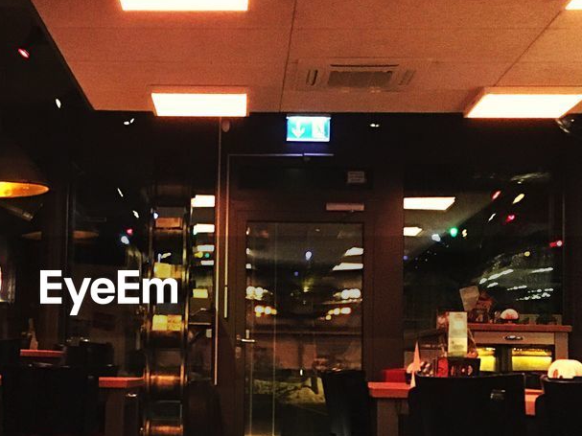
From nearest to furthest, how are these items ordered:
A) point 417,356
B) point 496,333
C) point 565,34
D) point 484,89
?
point 417,356, point 565,34, point 484,89, point 496,333

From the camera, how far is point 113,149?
873cm

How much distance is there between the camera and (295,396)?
8.50 m

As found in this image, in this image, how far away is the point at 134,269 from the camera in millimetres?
8778

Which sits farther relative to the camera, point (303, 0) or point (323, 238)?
point (323, 238)

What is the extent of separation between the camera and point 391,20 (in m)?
5.16

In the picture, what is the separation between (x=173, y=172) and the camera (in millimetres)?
8776

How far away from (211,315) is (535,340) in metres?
2.73

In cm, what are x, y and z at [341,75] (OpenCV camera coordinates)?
(31, -88, 613)

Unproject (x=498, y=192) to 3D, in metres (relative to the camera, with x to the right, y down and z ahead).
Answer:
(1.83, -0.22, 8.87)

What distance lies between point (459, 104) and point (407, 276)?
216 cm

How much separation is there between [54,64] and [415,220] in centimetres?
345

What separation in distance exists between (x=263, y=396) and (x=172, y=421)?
0.92 meters

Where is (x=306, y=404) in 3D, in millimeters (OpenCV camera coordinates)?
(136, 1655, 8503)

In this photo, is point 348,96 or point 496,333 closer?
point 348,96

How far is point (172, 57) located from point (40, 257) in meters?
3.47

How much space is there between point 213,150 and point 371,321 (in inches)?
81.5

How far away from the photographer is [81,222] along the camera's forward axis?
8726 mm

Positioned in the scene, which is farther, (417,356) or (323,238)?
(323,238)

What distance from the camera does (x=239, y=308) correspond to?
8.51m

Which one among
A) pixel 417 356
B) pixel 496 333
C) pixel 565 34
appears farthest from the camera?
pixel 496 333

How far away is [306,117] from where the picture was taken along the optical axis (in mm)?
8652

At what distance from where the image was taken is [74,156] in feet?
28.5
